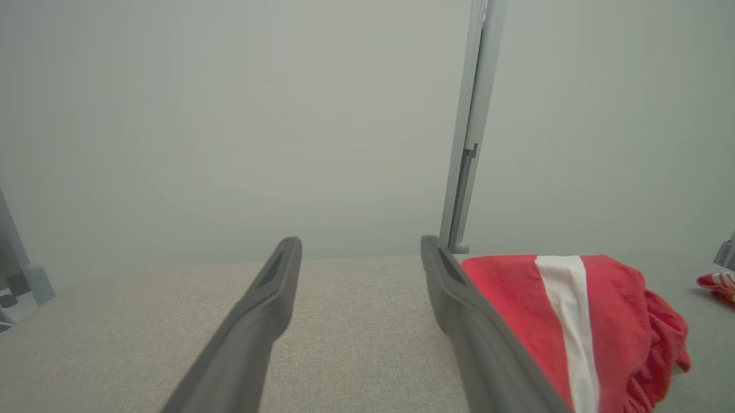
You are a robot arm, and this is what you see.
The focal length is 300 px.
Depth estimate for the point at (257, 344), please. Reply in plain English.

Somewhere near 6.7 cm.

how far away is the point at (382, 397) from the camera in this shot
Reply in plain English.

Depth: 22.5 cm.

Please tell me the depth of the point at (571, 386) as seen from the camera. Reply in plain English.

About 19.7 cm from the camera.

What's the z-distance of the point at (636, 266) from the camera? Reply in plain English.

Estimated at 45.2 cm.

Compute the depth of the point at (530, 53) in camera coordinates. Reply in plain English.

It's about 65.4 cm away.

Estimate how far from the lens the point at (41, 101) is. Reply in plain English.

The depth is 53.6 cm.

